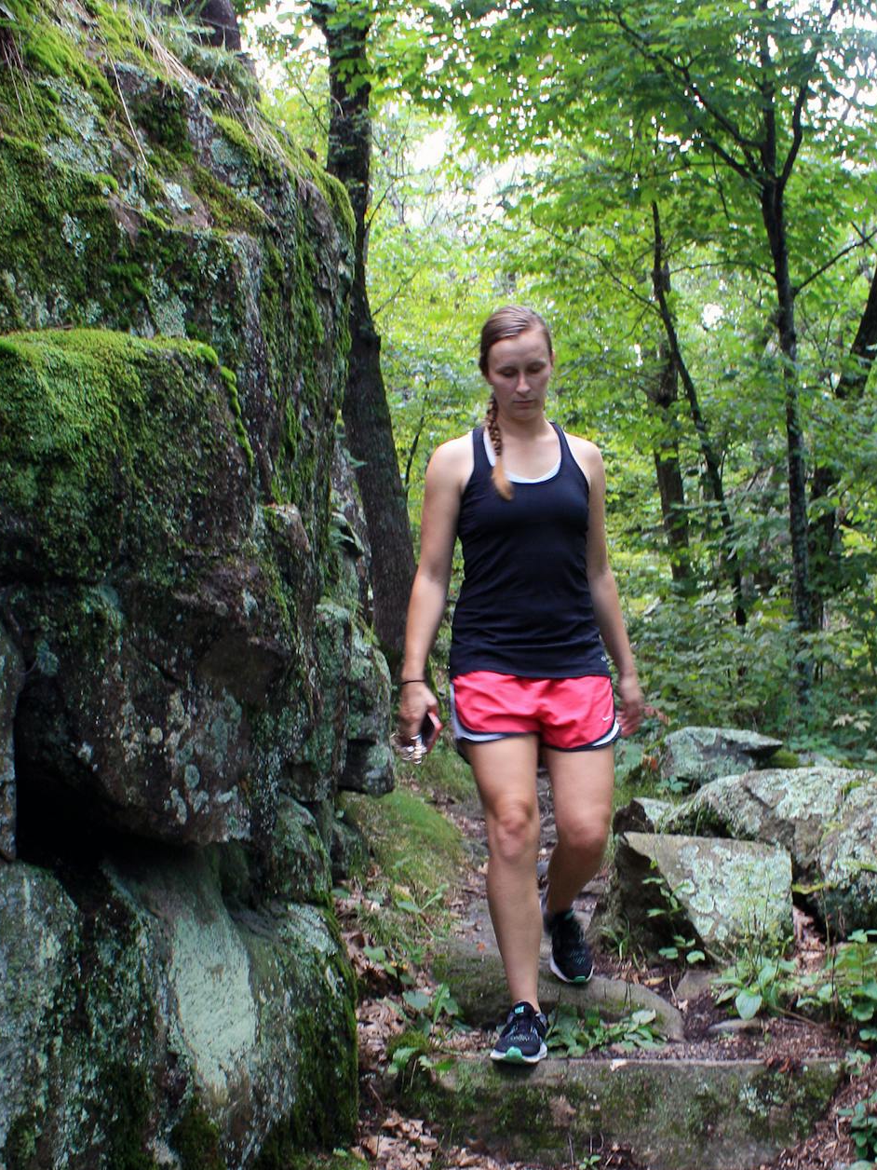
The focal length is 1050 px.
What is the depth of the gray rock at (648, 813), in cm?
621.9
